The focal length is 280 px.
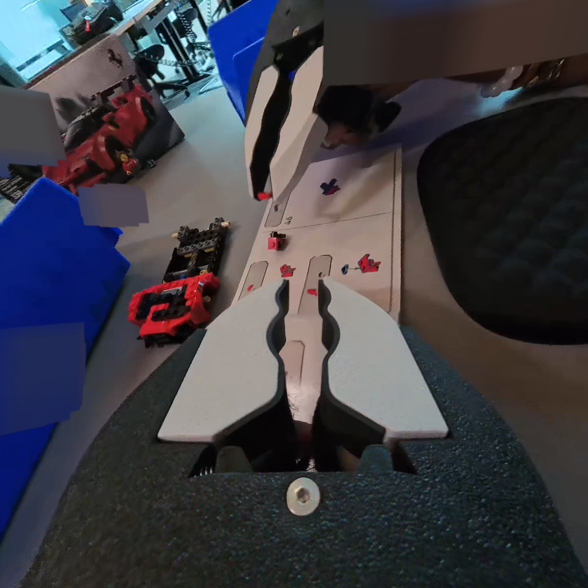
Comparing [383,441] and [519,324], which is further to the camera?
[519,324]

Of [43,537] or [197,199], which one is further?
[197,199]

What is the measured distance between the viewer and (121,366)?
0.777 ft

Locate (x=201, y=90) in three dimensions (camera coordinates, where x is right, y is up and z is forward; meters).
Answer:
(-1.016, 2.231, 3.200)

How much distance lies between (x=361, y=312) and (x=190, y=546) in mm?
77

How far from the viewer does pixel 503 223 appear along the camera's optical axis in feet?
0.510

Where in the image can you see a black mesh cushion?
(533, 217)

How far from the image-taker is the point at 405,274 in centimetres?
18.4

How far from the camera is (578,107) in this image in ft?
0.595

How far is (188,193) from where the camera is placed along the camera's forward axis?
0.375m

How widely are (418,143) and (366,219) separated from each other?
99mm

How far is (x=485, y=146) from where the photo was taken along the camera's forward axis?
194 millimetres

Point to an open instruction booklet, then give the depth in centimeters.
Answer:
[354,240], 21.5 centimeters

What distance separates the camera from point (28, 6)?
147.82 inches

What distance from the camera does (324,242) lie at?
22.6 cm

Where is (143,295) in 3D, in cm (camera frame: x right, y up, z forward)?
(-12.4, -0.1, 24.0)

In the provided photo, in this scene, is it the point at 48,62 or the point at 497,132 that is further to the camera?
the point at 48,62

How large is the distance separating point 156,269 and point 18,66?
5.770m

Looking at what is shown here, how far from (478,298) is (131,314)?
0.242 metres
